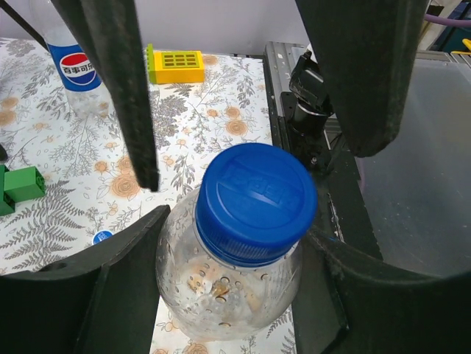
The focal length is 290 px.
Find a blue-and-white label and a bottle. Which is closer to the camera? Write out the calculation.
Blue-and-white label: at (77, 73), depth ≈ 42.7 cm
Bottle: at (228, 262), depth ≈ 7.8 cm
Compare the depths: 7.8 < 42.7
Closer to the camera: bottle
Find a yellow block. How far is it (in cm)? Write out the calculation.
Position in the image: (174, 66)
Edge pixels: (154, 67), (203, 66)
Span in the image = sqrt((203 - 154)^2 + (67 - 66)^2) = 49 px
Physical span ≈ 9.5 cm
Depth = focal length * physical span / span in the image = 290 * 9.5 / 49 = 56.2 cm
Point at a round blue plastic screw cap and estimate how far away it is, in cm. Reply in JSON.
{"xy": [257, 202], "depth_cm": 6.9}
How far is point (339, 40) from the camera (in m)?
0.079
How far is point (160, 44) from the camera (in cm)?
68.8
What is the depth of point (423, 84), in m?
0.681
